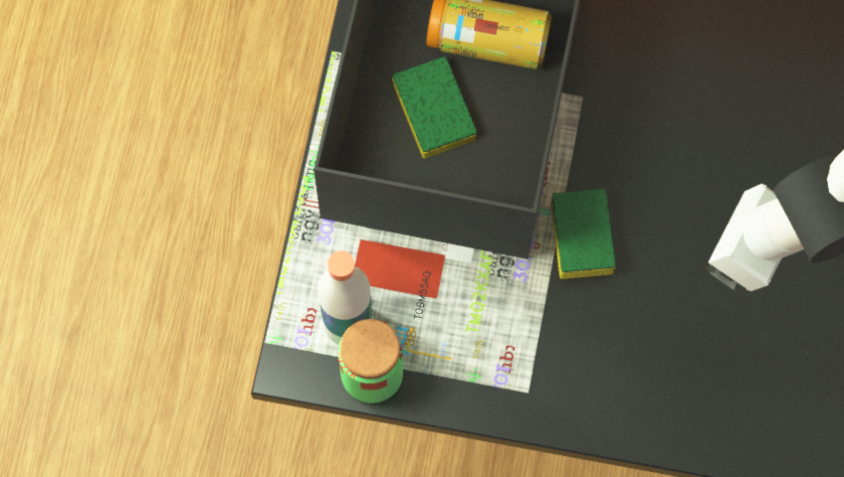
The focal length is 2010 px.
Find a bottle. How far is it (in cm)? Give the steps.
Pixel: (343, 295)
Edge pixels: (320, 300), (369, 292)
Span in the image = √((369 - 320)² + (300 - 292)²) = 50 px
True span ≈ 5.7 cm
Distance from the camera = focal length · true span / span in the image = 2010 · 5.7 / 50 = 229.1 cm
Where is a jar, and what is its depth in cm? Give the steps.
Pixel: (370, 361)
Edge pixels: (339, 361), (402, 361)
Span in the image = 402 - 339 = 63 px
True span ≈ 7.2 cm
Distance from the camera = focal length · true span / span in the image = 2010 · 7.2 / 63 = 229.7 cm
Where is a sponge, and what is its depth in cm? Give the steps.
Pixel: (582, 234)
Edge pixels: (577, 191), (588, 276)
Span in the image = √((588 - 577)² + (276 - 191)²) = 86 px
True span ≈ 10.6 cm
Distance from the camera = focal length · true span / span in the image = 2010 · 10.6 / 86 = 247.7 cm
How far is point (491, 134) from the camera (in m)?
2.506
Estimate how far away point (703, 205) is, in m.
2.481
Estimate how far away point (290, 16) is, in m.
3.511
